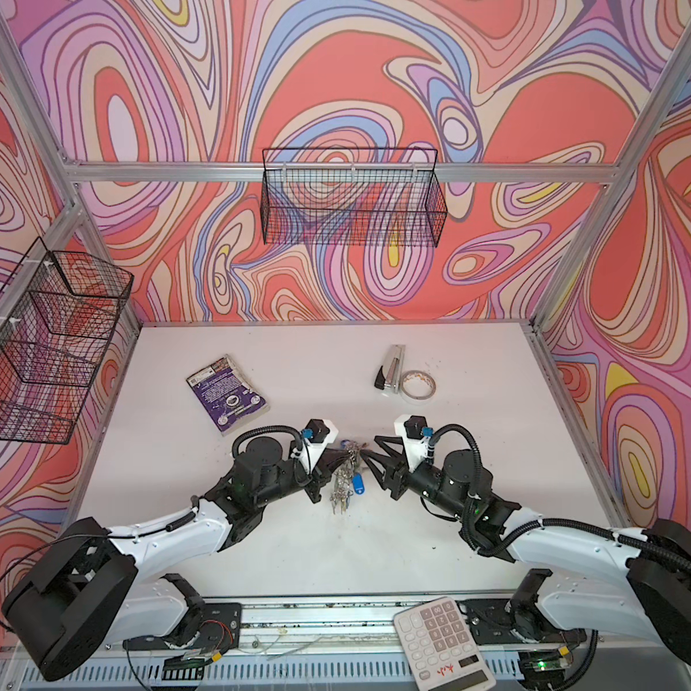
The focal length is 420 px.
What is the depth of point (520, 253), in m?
1.12
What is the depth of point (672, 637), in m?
0.44
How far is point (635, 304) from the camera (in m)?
0.91
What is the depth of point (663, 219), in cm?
83.2
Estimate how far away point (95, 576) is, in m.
0.43
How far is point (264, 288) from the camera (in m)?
1.19
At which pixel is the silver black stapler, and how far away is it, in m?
(388, 377), 1.091 m
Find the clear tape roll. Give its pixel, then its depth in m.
(417, 384), 1.097 m
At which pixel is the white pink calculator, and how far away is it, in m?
(439, 649), 0.710 m
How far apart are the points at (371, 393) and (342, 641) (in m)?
0.55
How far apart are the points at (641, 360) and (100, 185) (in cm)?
123.3
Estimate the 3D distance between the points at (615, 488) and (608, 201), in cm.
66.2
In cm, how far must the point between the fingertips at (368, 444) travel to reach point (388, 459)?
7.7
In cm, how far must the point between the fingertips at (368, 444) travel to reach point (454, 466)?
19.3
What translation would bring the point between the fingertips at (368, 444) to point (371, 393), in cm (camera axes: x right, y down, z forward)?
4.0, -7.7, 29.2
